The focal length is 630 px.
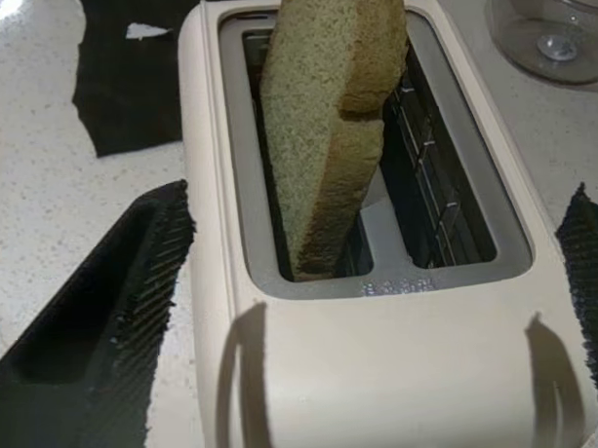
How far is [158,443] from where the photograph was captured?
0.308m

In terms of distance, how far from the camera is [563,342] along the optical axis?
16.3cm

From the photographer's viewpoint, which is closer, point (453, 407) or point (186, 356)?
point (453, 407)

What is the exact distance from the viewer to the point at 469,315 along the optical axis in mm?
164

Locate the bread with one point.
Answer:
(329, 84)

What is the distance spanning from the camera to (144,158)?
1.395 ft

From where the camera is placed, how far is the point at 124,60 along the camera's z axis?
1.596 feet

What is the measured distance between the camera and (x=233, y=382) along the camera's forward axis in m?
0.157

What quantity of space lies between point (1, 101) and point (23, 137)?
0.043m

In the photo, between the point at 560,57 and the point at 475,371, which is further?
the point at 560,57

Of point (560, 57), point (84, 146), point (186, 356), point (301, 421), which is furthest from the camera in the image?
point (560, 57)

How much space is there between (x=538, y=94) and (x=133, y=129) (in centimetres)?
32.4

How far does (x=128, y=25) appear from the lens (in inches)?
20.21

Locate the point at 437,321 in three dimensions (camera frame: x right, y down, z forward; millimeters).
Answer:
(36, 26, 162)

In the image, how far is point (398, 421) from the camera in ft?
0.500

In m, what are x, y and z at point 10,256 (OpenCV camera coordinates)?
(-0.168, 0.019, 0.373)

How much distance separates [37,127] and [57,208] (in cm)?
7.7

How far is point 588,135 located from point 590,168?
37 mm
